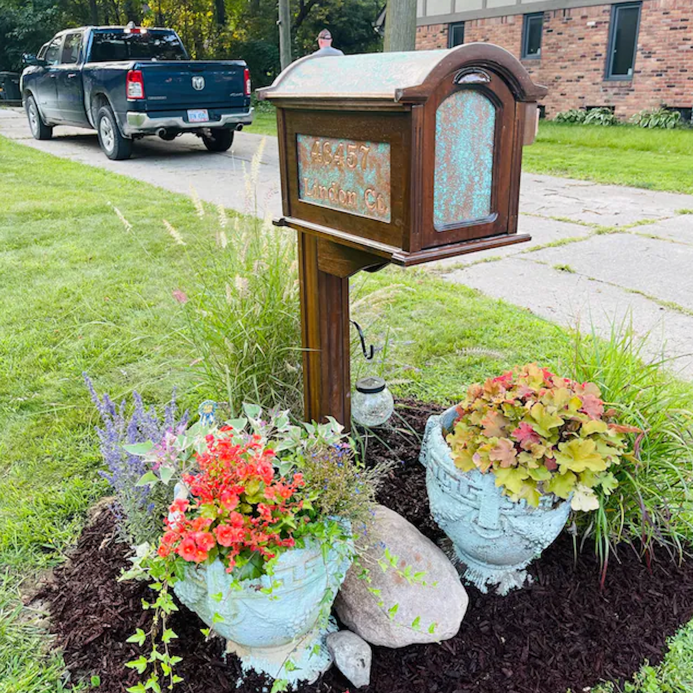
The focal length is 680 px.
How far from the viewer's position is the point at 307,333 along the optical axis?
2.21 m

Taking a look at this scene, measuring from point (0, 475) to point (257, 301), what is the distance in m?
1.32

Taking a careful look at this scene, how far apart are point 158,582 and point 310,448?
52 centimetres

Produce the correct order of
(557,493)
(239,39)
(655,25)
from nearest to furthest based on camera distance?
(557,493), (655,25), (239,39)

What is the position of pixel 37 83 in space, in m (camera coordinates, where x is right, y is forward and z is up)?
(-5.18, 11.43, 4.41)

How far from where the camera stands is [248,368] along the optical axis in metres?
2.41

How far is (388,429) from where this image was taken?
2.86m

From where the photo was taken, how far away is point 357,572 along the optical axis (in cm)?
197

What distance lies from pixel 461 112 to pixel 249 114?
912cm

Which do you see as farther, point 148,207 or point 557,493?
point 148,207

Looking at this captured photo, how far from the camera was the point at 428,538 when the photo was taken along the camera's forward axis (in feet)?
7.15

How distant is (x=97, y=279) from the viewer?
486cm

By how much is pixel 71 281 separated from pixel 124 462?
10.4 ft

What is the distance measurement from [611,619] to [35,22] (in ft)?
90.5

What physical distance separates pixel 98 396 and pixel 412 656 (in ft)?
6.76

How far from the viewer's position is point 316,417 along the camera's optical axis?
7.52 ft

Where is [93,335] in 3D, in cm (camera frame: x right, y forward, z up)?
(-147, 396, 6)

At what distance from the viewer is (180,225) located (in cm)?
610

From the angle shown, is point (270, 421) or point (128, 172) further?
point (128, 172)

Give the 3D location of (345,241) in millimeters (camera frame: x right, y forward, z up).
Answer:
(-3, 1818, 279)

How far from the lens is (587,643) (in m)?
1.99

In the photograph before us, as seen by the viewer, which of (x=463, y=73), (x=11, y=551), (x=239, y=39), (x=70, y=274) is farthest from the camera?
(x=239, y=39)

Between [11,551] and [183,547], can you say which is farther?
[11,551]
